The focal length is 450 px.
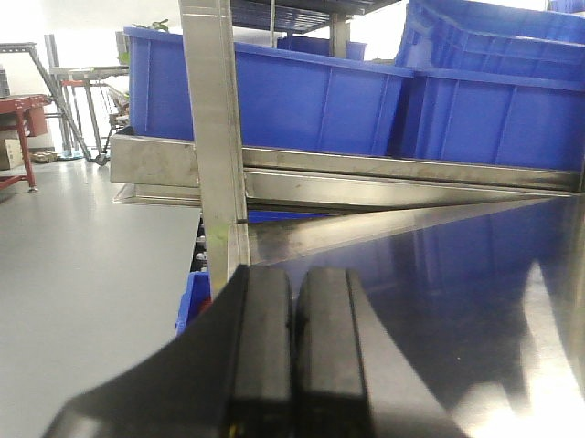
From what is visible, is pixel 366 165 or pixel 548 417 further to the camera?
pixel 366 165

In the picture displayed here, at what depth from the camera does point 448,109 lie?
0.723m

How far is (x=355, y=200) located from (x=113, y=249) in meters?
1.589

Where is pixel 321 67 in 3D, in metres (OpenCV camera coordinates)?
(0.060, -0.206, 0.720)

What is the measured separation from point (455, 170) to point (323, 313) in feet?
2.235

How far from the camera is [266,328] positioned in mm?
86

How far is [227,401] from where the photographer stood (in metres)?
0.065

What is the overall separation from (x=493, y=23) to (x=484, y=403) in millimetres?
927

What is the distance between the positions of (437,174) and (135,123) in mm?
479

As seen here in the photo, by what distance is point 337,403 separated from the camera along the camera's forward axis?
0.069m

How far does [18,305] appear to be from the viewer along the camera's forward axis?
5.064 feet

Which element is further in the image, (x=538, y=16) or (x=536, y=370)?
(x=538, y=16)

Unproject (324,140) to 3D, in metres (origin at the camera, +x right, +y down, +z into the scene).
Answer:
(0.070, -0.098, 0.768)

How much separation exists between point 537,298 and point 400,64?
662mm

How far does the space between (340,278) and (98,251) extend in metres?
2.065

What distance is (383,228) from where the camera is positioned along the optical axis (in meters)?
0.608

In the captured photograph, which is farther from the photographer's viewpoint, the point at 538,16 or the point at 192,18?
the point at 538,16

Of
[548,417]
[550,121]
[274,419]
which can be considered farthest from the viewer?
[550,121]

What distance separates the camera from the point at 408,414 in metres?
0.065

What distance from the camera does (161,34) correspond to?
67.0 cm

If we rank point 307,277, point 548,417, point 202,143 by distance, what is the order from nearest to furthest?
1. point 307,277
2. point 548,417
3. point 202,143

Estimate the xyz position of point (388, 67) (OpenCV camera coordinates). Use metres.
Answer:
(0.170, -0.212, 0.743)

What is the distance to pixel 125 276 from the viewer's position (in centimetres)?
173.9
